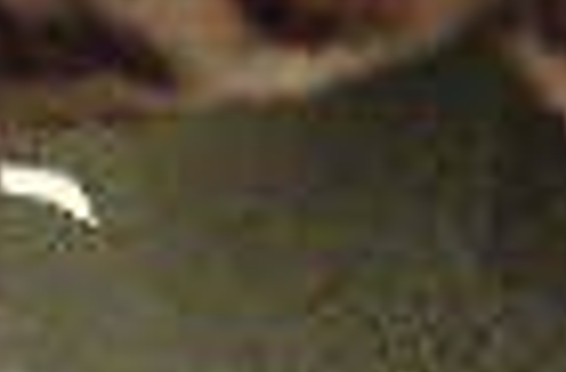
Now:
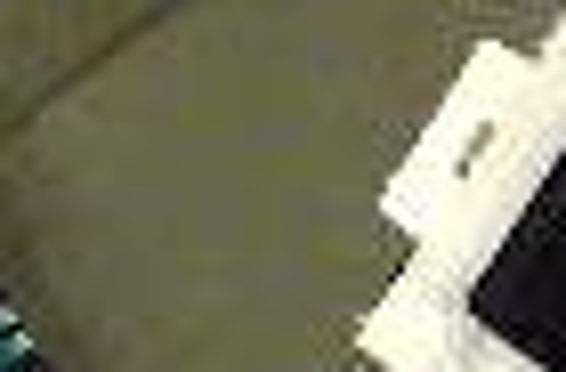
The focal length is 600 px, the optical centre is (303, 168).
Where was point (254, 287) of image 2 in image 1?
out of view
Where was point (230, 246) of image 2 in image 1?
out of view
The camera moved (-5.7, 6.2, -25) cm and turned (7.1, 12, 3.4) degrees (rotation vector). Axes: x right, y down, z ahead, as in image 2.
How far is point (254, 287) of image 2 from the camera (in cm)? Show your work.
Match in image 1: out of view, so can't triangulate
Estimated depth ≈ 37.6 cm
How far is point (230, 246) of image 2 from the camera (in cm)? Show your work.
Match in image 1: out of view, so can't triangulate
Estimated depth ≈ 37.7 cm
